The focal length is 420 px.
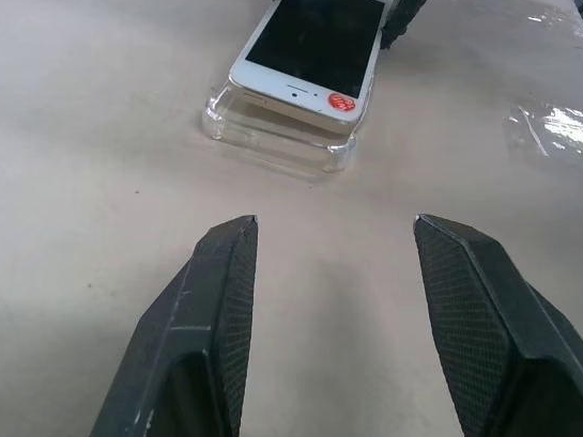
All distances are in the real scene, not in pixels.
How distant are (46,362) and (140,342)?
0.055 meters

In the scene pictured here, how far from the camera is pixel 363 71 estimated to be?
179 millimetres

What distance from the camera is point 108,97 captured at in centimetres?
16.2

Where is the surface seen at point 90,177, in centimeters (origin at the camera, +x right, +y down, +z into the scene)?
(-6.5, -1.3, 13.7)

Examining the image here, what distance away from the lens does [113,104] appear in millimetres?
161

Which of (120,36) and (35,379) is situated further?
(120,36)

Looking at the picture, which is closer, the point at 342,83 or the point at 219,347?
the point at 219,347

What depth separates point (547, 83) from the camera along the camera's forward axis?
23.1cm

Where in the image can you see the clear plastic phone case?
(275, 135)

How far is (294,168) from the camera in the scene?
0.523ft

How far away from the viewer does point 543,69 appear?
0.788 ft

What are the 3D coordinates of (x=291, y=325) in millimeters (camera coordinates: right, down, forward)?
(0, 29, 116)

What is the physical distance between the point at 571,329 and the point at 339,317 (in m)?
0.066

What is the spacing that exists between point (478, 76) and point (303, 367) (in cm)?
18.7

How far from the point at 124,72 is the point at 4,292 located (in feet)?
0.334

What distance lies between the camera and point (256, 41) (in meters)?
0.176

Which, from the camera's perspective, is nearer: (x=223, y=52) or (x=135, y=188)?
(x=135, y=188)

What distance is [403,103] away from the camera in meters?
0.195
